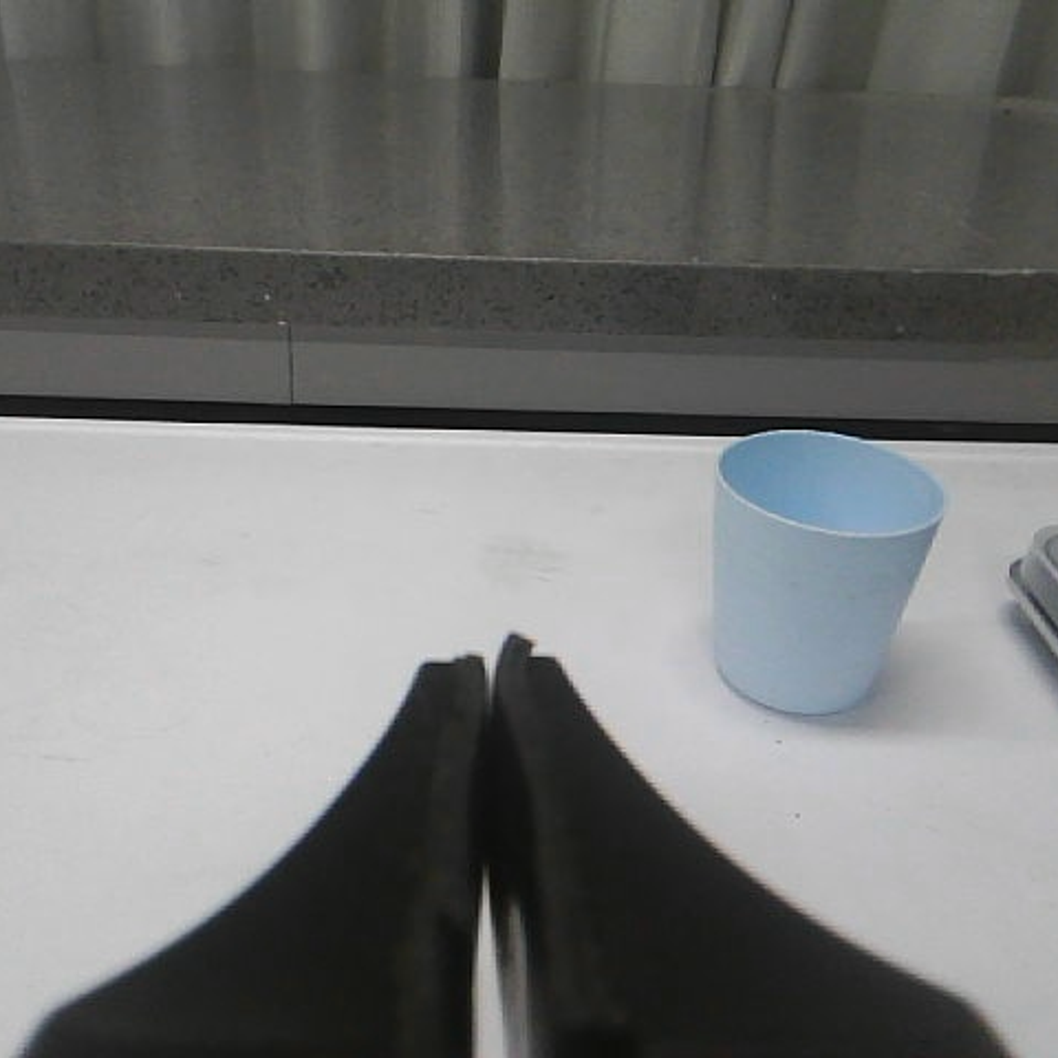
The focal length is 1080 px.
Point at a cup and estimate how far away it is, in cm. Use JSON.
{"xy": [829, 618], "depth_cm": 35.8}
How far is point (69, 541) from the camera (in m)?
0.474
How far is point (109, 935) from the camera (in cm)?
29.6
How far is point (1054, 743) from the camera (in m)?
0.377
